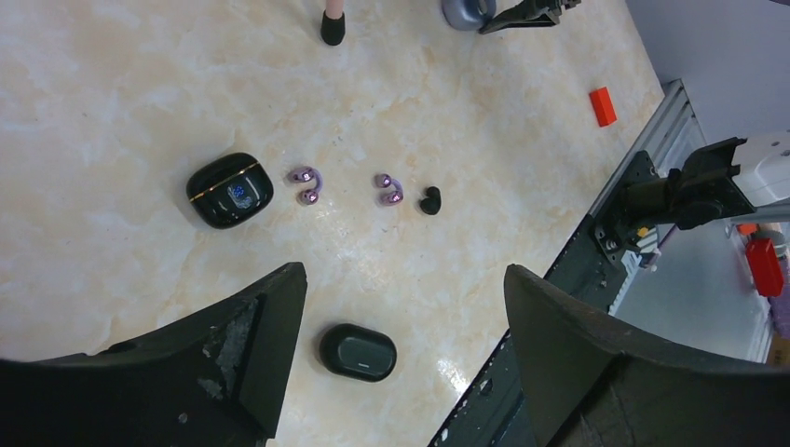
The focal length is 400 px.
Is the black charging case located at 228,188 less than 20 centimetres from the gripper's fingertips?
Yes.

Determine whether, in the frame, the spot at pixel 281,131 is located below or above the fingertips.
Above.

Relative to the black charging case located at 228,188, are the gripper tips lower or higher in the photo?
Lower.

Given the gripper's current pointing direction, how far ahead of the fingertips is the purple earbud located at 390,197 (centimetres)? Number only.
16.3

